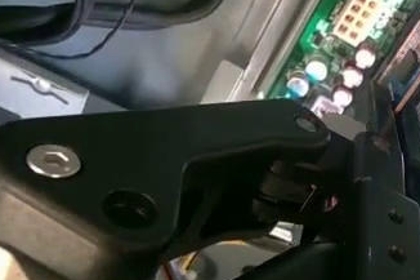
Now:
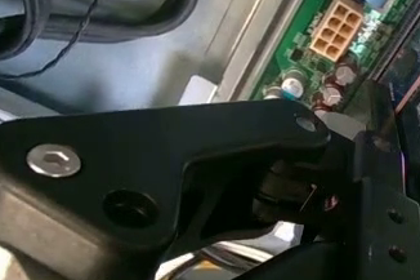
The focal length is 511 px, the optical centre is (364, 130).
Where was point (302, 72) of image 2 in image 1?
[323, 57]
